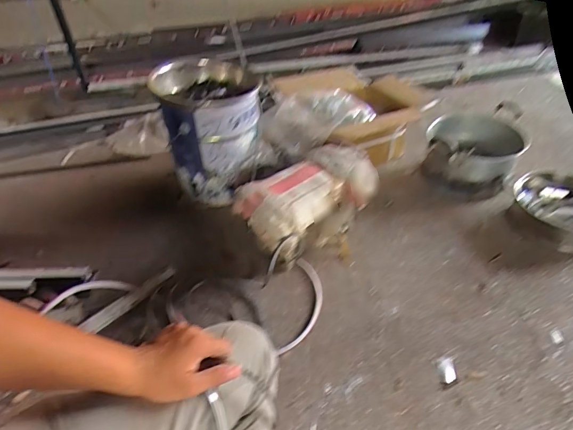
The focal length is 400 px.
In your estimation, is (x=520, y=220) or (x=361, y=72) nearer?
(x=520, y=220)

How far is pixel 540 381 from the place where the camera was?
812 mm

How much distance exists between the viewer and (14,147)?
170.9 cm

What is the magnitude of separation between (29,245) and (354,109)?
110.7cm

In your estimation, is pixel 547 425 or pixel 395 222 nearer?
pixel 547 425

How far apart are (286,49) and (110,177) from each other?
118.7 centimetres

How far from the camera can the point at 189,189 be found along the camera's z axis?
4.144 ft

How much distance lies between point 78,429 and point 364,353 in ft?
1.926

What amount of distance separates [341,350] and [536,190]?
0.846 metres

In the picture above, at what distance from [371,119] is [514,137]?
0.473m

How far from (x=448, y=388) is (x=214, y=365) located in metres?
0.540

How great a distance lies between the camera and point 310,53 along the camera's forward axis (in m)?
2.185

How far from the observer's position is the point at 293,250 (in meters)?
0.956

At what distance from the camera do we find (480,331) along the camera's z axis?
2.963ft

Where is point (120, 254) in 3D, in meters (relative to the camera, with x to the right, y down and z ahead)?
(-0.519, 0.123, 1.240)

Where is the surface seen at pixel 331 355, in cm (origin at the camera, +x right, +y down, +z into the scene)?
(9.8, 30.5, 86.2)

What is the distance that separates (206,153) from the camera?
3.769 ft

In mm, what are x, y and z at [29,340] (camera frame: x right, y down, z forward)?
(-260, 127, 401)

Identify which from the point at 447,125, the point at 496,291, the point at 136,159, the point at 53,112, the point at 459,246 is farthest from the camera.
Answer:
the point at 53,112

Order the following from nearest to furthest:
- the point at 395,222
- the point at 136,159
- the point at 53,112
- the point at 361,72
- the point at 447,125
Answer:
1. the point at 395,222
2. the point at 447,125
3. the point at 136,159
4. the point at 53,112
5. the point at 361,72

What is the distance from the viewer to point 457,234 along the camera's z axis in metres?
1.141

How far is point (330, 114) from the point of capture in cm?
127.6

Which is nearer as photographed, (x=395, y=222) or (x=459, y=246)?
(x=459, y=246)
